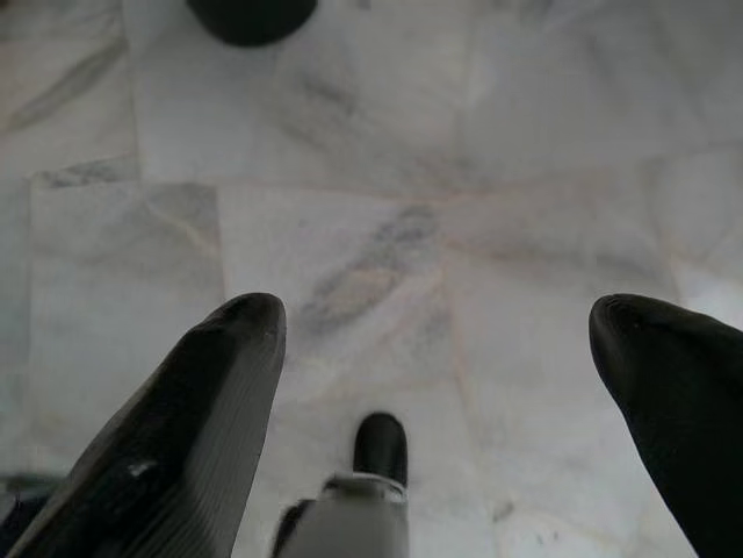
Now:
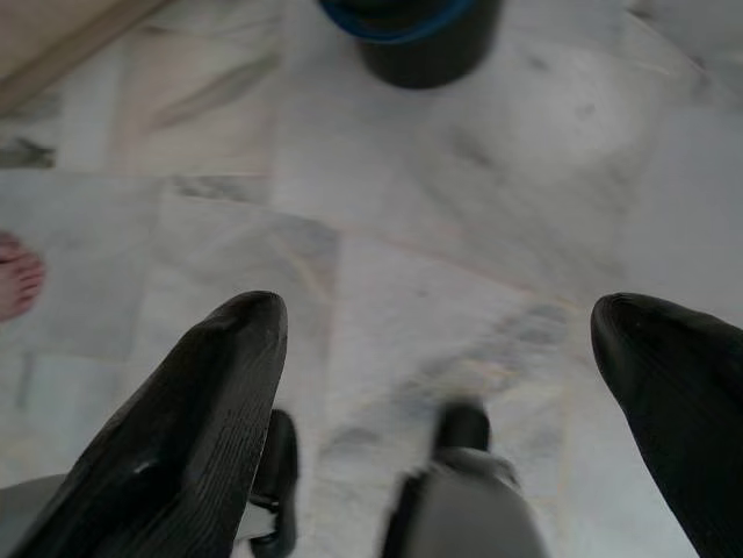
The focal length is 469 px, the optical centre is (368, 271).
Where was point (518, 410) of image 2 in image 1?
[407, 304]
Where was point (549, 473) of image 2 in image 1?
[446, 351]
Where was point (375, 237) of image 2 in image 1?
[249, 183]
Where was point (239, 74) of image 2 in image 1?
[88, 64]
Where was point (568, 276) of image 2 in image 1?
[425, 177]
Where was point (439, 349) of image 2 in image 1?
[327, 268]
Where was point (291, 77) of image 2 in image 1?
[142, 57]
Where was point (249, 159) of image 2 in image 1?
[115, 142]
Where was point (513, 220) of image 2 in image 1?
[369, 140]
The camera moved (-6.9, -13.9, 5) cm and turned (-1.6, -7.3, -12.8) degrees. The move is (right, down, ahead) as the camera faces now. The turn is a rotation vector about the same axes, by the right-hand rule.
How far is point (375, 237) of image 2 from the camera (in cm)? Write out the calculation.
Match in image 1: (249, 183)
Lens distortion: small
Without the rotation = (249, 183) rotated by (1.6, 7.3, 12.8) degrees = (333, 154)
Shift in y = 154 − 237 = -83 px
Pixels from centre = 154 − 271 = -117 px
Depth = (focal length × move down − pixels from centre × move ahead) / shift = (469 × (-13.9) − (-117) × 5) / (-83) = (-6519.1 − (-585)) / (-83) = -5934.1 / (-83) = 71.5 cm
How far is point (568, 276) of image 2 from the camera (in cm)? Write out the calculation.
Match in image 1: (425, 177)
Lens distortion: small
Without the rotation = (425, 177) rotated by (1.6, 7.3, 12.8) degrees = (509, 183)
Shift in y = 183 − 276 = -93 px
Pixels from centre = 183 − 271 = -88 px
Depth = (focal length × move down − pixels from centre × move ahead) / shift = (469 × (-13.9) − (-88) × 5) / (-93) = (-6519.1 − (-440)) / (-93) = -6079.1 / (-93) = 65.4 cm
